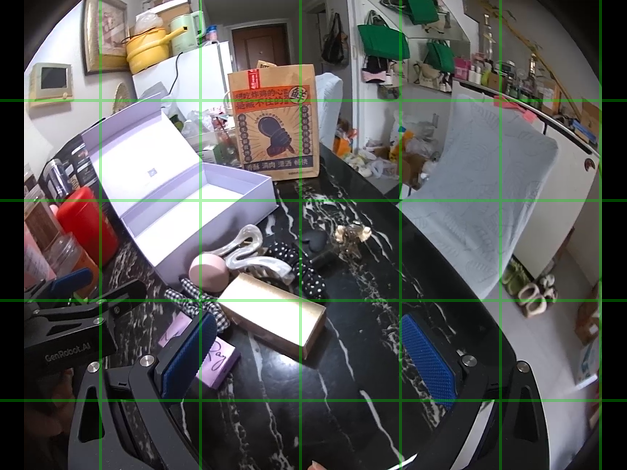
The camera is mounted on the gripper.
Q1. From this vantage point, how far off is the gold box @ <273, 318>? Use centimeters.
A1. around 19.1 cm

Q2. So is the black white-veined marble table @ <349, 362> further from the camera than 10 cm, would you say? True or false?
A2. true

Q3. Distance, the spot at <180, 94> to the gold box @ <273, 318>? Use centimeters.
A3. around 114.2 cm

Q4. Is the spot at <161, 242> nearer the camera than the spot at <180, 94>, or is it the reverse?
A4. the spot at <161, 242>

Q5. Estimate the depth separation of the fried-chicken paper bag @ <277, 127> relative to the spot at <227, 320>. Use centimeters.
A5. around 14.7 cm

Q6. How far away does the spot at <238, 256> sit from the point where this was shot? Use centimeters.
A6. around 25.5 cm

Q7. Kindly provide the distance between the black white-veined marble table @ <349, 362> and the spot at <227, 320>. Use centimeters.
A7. around 13.2 cm

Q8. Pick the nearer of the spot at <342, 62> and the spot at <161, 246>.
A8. the spot at <161, 246>

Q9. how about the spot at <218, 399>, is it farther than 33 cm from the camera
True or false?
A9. false

